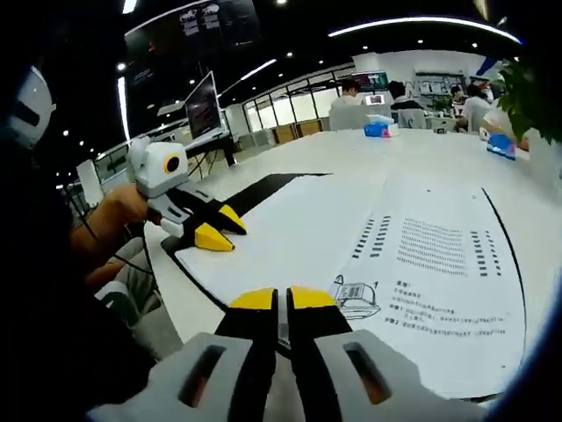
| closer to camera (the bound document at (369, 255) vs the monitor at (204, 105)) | the bound document |
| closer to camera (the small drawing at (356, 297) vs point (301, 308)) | point (301, 308) |
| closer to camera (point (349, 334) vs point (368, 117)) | point (349, 334) |
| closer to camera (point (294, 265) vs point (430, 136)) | point (294, 265) |
